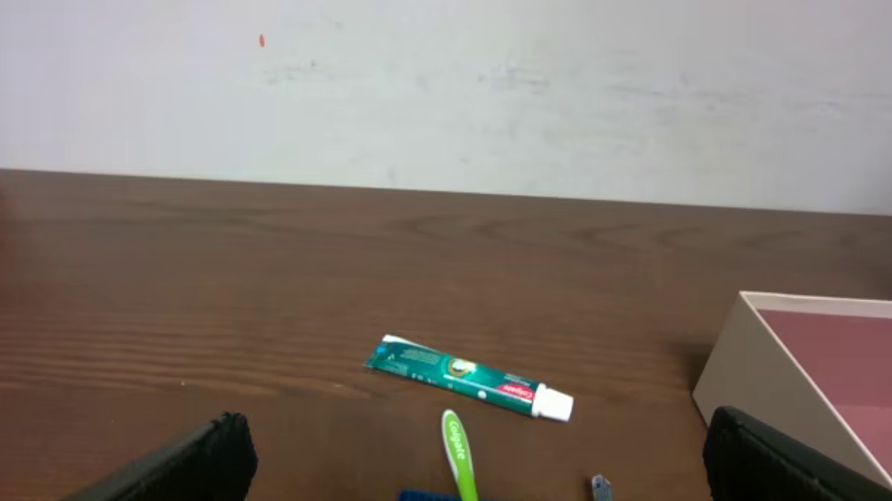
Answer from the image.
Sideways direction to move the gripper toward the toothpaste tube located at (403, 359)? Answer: left
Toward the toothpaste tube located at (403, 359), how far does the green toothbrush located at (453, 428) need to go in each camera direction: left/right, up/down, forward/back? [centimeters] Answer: 3.6 cm to the left / 3.0 cm up / 5.4 cm forward
